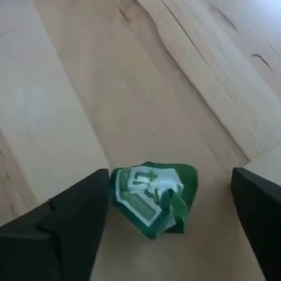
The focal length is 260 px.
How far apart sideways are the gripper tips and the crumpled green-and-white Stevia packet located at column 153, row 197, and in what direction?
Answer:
The lateral shift required before the jaws line up with the crumpled green-and-white Stevia packet located at column 153, row 197 is 1.0 centimetres left.
